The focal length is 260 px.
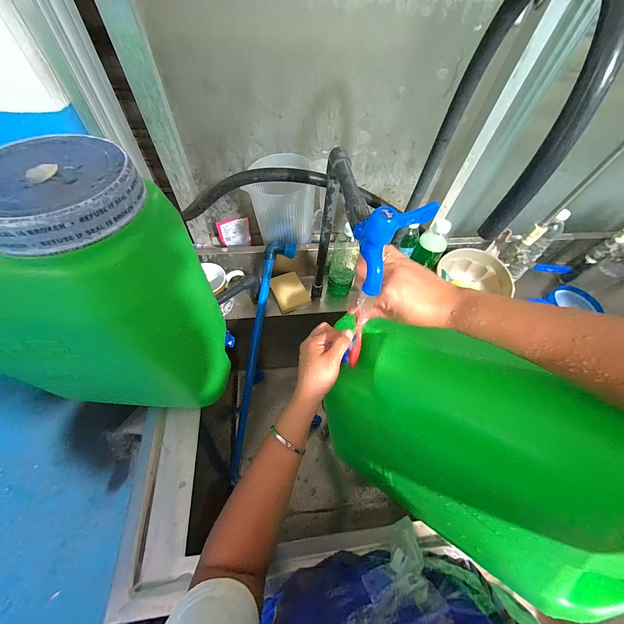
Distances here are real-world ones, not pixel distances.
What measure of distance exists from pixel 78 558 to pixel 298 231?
2.750 ft

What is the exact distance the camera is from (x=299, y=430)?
0.340 meters

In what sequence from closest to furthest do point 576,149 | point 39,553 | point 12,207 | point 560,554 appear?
point 12,207 → point 560,554 → point 39,553 → point 576,149

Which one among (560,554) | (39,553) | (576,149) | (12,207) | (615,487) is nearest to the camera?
(12,207)

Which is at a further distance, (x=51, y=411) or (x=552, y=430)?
(x=51, y=411)

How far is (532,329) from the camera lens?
0.801 ft

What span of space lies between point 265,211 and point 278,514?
51.9 cm

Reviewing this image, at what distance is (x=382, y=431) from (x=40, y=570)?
2.214 ft

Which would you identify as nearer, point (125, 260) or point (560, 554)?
point (125, 260)

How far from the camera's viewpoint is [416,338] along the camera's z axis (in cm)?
35.5

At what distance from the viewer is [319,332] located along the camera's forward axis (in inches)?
15.51

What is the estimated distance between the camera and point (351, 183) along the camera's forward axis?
33.4cm

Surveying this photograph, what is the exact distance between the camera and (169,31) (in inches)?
16.18

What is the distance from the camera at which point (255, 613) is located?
25.5 cm

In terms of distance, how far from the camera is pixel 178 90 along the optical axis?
46.8cm

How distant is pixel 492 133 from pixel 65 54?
2.390ft

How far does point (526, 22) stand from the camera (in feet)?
1.380

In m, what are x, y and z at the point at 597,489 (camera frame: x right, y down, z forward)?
(0.244, 0.152, 0.227)

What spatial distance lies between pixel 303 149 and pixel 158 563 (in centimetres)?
78.7

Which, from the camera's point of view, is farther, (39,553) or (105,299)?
(39,553)

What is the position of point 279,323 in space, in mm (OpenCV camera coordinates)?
(-131, 46, 1081)

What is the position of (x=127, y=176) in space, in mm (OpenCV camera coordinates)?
(-145, -107, 209)

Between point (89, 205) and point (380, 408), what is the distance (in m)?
0.359
